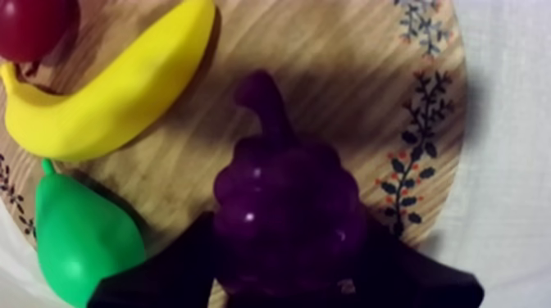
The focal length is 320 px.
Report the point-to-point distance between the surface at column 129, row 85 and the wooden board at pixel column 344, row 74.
9.1 cm.
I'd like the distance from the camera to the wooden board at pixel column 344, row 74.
13.4 cm.
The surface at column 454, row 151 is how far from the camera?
13.3 cm.
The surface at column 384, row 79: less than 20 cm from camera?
Yes.
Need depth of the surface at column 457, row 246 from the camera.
16.2 cm.
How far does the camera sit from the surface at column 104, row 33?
14.4 cm.
